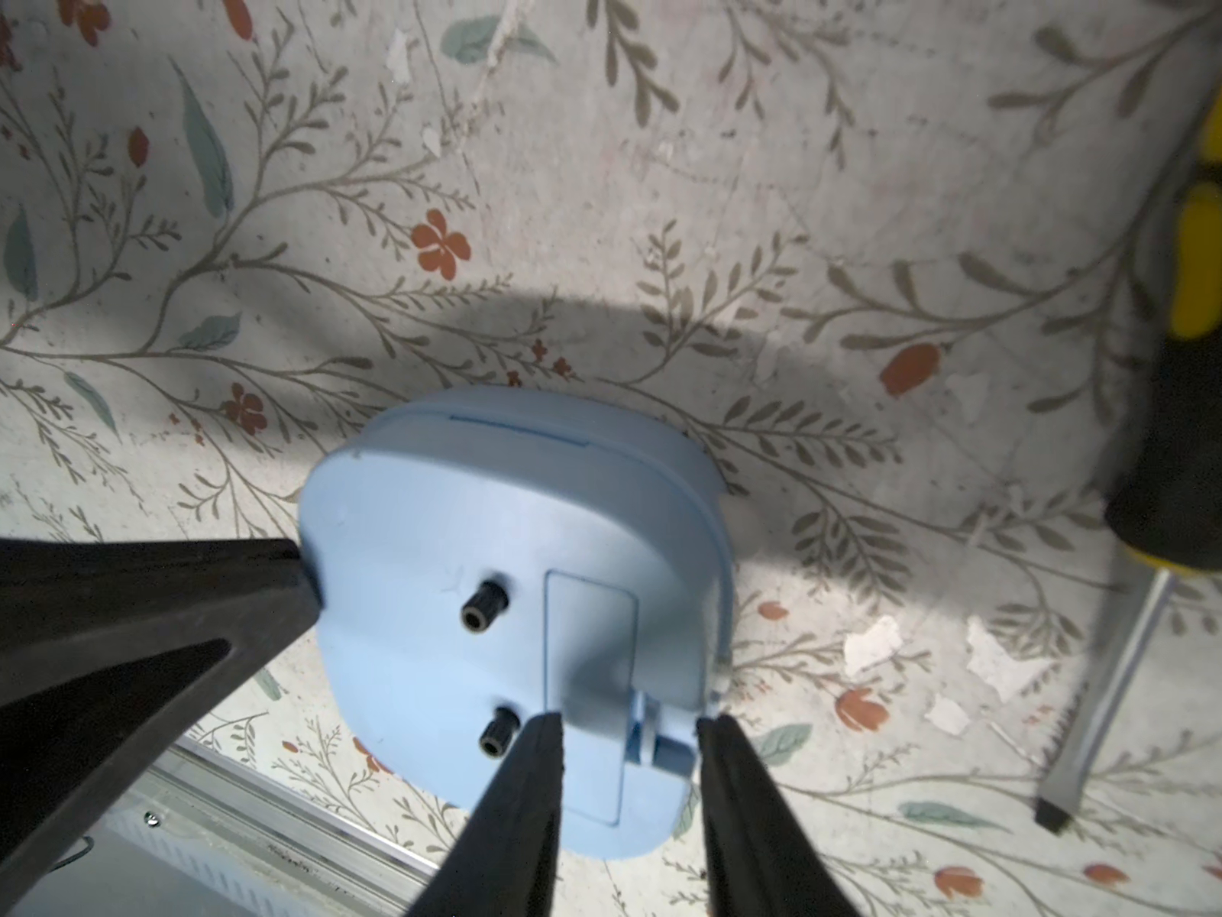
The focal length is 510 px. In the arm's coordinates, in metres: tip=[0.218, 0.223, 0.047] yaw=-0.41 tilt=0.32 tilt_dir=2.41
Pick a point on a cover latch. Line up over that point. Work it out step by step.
Cover latch: at (649, 725)
Where the gripper would land: (650, 710)
Offset right in the image ≈ 0.000 m
Offset up in the image ≈ -0.004 m
Image right, in the arm's axes = (cos(yaw), sin(yaw)) = (cos(-0.41), sin(-0.41)) = (0.917, -0.399)
Image up, in the arm's axes = (-sin(yaw), cos(yaw)) = (0.399, 0.917)
Move = offset right × image right + offset up × image up = 0.000 × (0.917, -0.399) + (-0.004) × (0.399, 0.917) = (-0.002, -0.004) m
Goal = tip + move = (0.218, 0.223) + (-0.002, -0.004) = (0.216, 0.219) m
Distance to move = √((-0.002)² + (-0.004)²) = 0.004 m
Lined up before moving (within 0.02 m)? 0.004 < 0.02, so yes
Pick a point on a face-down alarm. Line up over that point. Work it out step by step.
Face-down alarm: at (434, 539)
Where the gripper would land: (650, 710)
Offset right in the image ≈ -0.044 m
Offset up in the image ≈ 0.030 m
Image right, in the arm's axes = (cos(yaw), sin(yaw)) = (cos(-0.41), sin(-0.41)) = (0.917, -0.399)
Image up, in the arm's axes = (-sin(yaw), cos(yaw)) = (0.399, 0.917)
Move = offset right × image right + offset up × image up = -0.044 × (0.917, -0.399) + 0.030 × (0.399, 0.917) = (-0.028, 0.045) m
Goal = tip + move = (0.218, 0.223) + (-0.028, 0.045) = (0.190, 0.268) m
Distance to move = √((-0.028)² + 0.045²) = 0.053 m
Lined up before moving (within 0.02 m)? 0.053 ≥ 0.02, so no
